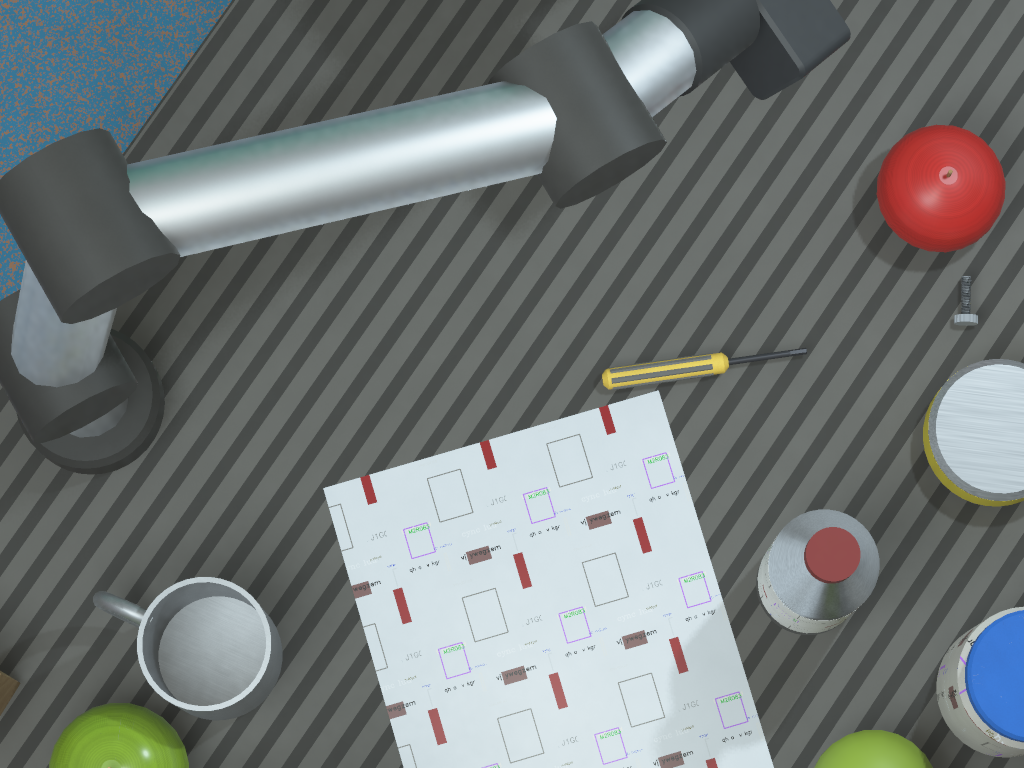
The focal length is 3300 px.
How far into the scene is the bottle at (817,572), counting from the camera, in centimetres? No need to be exact.
Answer:
181 cm
how far away is the mug at (204,646) from the camera in this shot
Measure in centimetres. No need to be exact.
Answer:
196 cm
Calculate the distance from the mug at (204,646) to the screwdriver at (681,368). Measure in centimetres. No need to be exact.
Answer:
33 cm
Need depth of the screwdriver at (681,368) from the camera. Measure in centimetres. No need to be exact.
Answer:
198 cm
Compute the norm of the vector from the bolt at (966,305) to the bottle at (817,572). Measure in centimetres. No need to be exact.
Answer:
26 cm
does the camera sit more than 400 cm from point (410,640)
True or false?
Answer:
false
